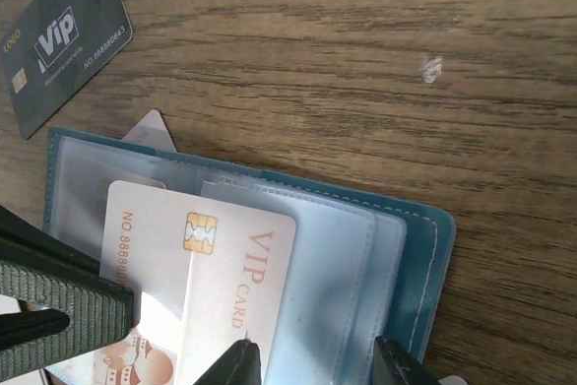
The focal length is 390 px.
In photo terms, if a rope tied to the dark VIP card near (71, 30) is pulled leftwards, does the dark VIP card near (71, 30) move away from the centre or toward the centre? Answer in JSON. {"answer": "away from the centre"}
From the camera's view, which of left or right makes the statement 'the dark VIP card near (71, 30) lies to the ___ of the white VIP card near (205, 261)' untrue? Answer in JSON. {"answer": "right"}
